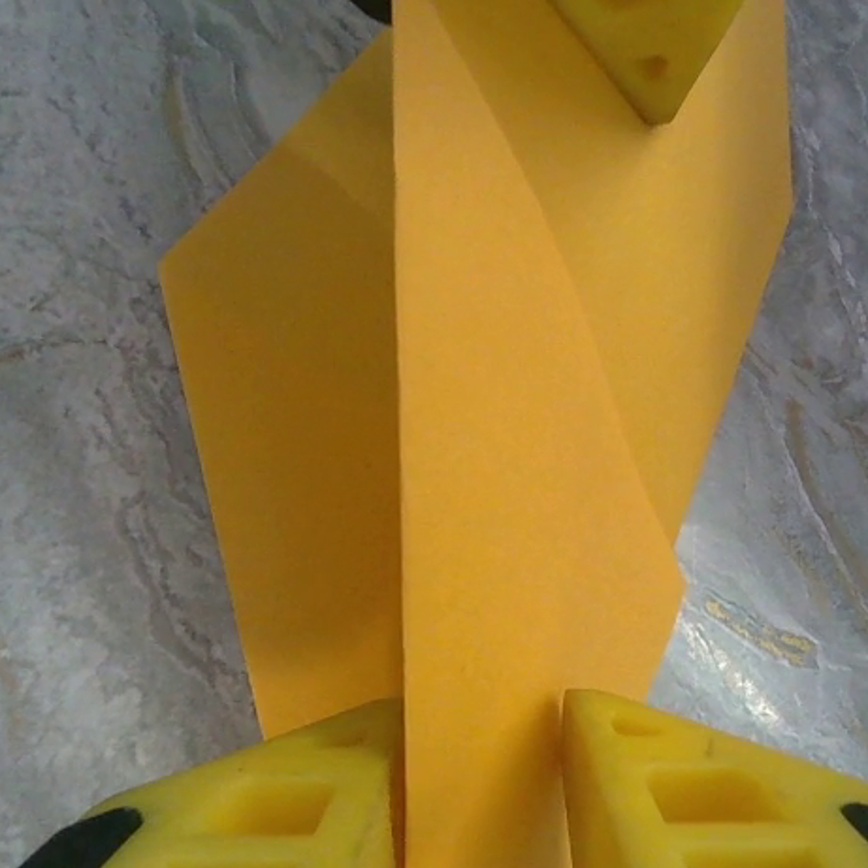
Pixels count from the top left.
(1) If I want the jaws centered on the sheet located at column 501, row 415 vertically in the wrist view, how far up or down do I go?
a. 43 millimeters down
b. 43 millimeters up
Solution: b.
